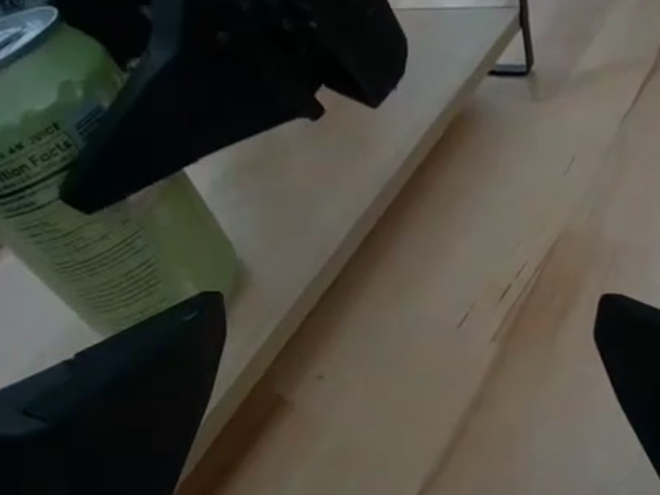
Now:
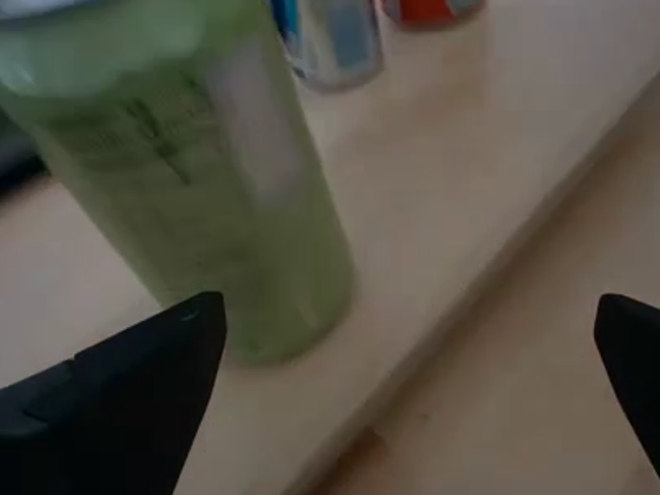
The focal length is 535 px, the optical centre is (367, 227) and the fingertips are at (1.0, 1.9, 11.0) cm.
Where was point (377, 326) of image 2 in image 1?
[267, 296]
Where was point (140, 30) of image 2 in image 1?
[12, 95]
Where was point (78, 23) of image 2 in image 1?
out of view
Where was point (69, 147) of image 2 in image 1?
out of view
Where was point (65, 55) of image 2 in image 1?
out of view
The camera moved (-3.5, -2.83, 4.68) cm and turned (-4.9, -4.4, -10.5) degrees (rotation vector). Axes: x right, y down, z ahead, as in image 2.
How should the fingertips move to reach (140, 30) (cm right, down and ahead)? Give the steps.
In image 1: (12, 95)
Lens distortion: too large to triangulate
Depth ≈ 11.3 cm
Right of the camera = (x - centre x) × depth / focal length = (140 - 367) × 11.3 / 535 = -4.8 cm
Down from the camera = (y - centre y) × depth / focal length = (30 - 227) × 11.3 / 535 = -4.2 cm
Offset = (right, down, depth) - fingertips = (-4.8, -4.2, 11.3) - (1.0, 1.9, 11.0) = (-5.8, -6.1, 0.3) cm
If I closed now, would that point be between the fingertips? no
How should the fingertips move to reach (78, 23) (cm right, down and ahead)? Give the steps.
In image 1: out of view, so can't triangulate
Depth ≈ 10.9 cm
Right of the camera = (x - centre x) × depth / focal length = (78 - 367) × 10.9 / 535 = -5.9 cm
Down from the camera = (y - centre y) × depth / focal length = (23 - 227) × 10.9 / 535 = -4.2 cm
Offset = (right, down, depth) - fingertips = (-5.9, -4.2, 10.9) - (1.0, 1.9, 11.0) = (-6.9, -6.1, -0.1) cm
If I closed now, would that point be between the fingertips? no
